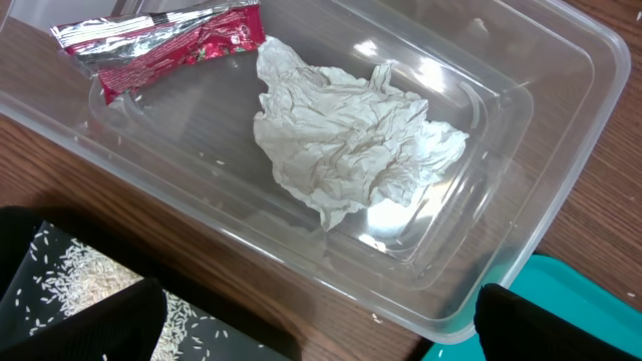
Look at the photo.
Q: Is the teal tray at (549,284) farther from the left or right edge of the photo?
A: left
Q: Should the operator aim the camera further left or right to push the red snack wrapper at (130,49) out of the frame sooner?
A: right
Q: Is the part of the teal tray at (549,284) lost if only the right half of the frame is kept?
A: no
